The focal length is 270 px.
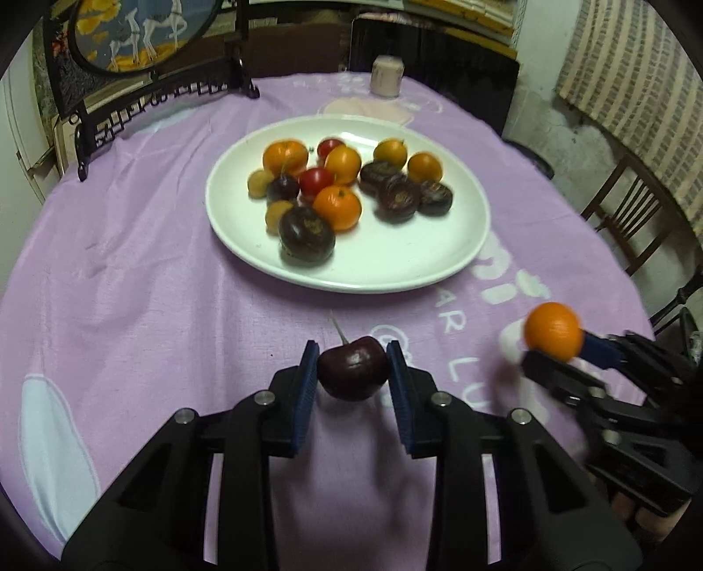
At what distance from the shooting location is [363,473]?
122mm

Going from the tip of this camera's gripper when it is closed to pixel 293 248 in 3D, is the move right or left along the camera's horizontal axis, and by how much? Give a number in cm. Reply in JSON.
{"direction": "left", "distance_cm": 3.7}

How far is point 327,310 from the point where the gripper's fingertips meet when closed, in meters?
0.06

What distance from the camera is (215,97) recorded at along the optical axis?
0.43 m

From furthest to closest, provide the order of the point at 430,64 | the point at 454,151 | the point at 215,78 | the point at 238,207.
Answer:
the point at 430,64 > the point at 215,78 > the point at 454,151 > the point at 238,207

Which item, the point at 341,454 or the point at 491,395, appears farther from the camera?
the point at 491,395

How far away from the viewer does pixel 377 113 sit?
0.39 metres

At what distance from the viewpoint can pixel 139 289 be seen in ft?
0.55

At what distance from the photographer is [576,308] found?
0.20 m

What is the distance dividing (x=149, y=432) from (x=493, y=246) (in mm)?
317

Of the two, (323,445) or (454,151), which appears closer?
(323,445)

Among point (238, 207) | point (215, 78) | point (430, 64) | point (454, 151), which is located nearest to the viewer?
point (238, 207)

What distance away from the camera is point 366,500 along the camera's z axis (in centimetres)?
11.2

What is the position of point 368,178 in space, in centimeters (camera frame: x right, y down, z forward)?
(1.5, -9.2, 23.5)

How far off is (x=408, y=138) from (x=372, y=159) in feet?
0.19

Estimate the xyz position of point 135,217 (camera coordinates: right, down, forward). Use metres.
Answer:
(-0.223, -0.064, 0.208)

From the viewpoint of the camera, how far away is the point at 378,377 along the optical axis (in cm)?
10.7

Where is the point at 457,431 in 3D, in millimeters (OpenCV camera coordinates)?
(29, 43, 62)

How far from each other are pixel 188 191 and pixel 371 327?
9.11 inches

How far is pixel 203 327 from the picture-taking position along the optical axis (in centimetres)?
15.9

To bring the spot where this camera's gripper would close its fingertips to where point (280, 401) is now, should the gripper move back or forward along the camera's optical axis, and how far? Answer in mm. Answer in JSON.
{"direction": "back", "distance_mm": 51}

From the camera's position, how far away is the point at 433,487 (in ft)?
0.38

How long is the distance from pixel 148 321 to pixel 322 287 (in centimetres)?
13.3

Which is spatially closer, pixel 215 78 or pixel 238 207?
pixel 238 207

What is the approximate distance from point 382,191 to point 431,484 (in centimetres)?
21.6

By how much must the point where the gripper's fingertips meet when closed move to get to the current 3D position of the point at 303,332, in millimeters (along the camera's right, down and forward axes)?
(-31, 0, 39)

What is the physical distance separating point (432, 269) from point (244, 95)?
1.762ft
